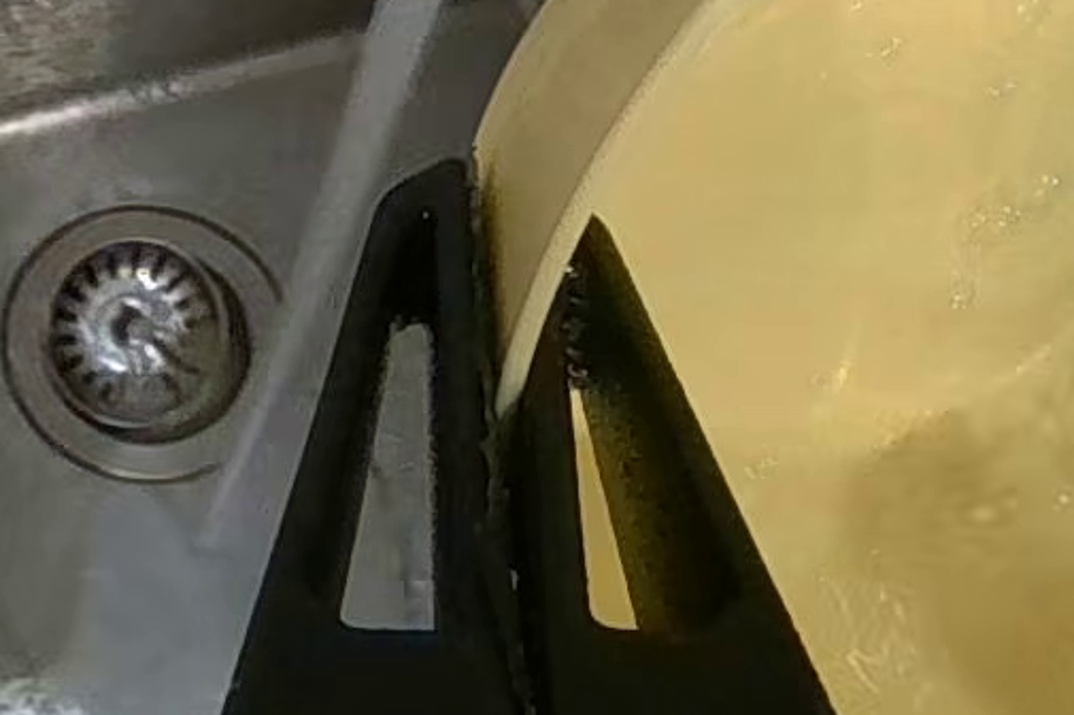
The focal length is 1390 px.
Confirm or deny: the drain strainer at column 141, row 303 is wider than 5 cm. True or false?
True.
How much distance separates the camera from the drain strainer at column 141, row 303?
Approximately 57.2 cm.
